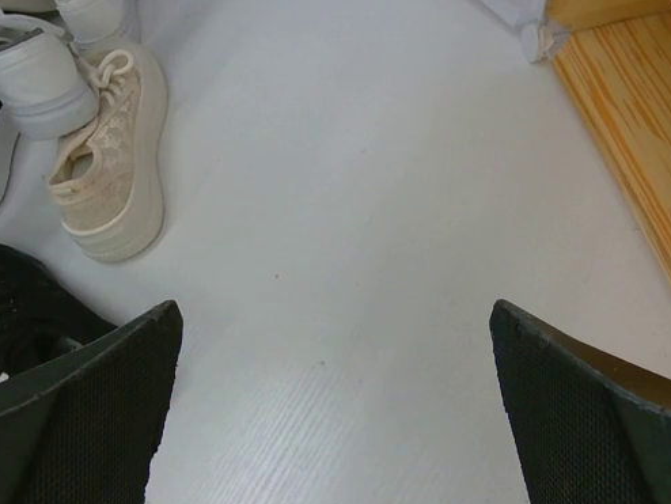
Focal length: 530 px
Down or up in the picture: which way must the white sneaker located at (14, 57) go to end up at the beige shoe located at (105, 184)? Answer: down
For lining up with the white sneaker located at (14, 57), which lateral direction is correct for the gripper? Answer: left
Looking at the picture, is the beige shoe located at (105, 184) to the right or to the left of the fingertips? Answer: left
